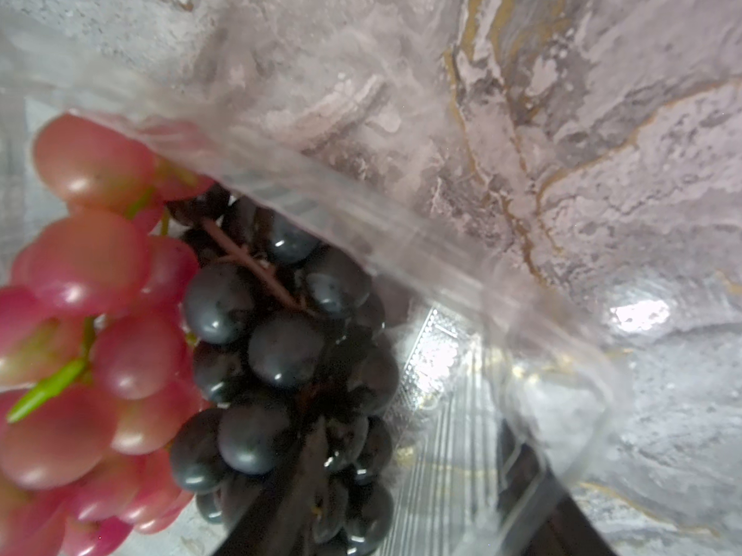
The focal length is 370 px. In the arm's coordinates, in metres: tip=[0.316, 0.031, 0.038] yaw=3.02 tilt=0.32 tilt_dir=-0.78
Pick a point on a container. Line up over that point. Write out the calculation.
Container: pixel (477, 399)
Where the gripper would land: (430, 373)
Error right in the picture ~ 0.016 m
Error up in the picture ~ -0.006 m
Picture right, in the arm's axes = (cos(yaw), sin(yaw)) = (cos(3.02), sin(3.02)) = (-0.993, 0.121)
Picture up, in the arm's axes = (-sin(yaw), cos(yaw)) = (-0.121, -0.993)
Move = error right * picture right + error up * picture up = 0.016 * (-0.993, 0.121) + (-0.006) * (-0.121, -0.993) = (-0.015, 0.008) m
Target = tip + move = (0.316, 0.031) + (-0.015, 0.008) = (0.301, 0.039) m
Length of the move = sqrt((-0.015)**2 + 0.008**2) = 0.017 m
Lined up to begin with (within 0.02 m)? 0.017 < 0.02, so yes
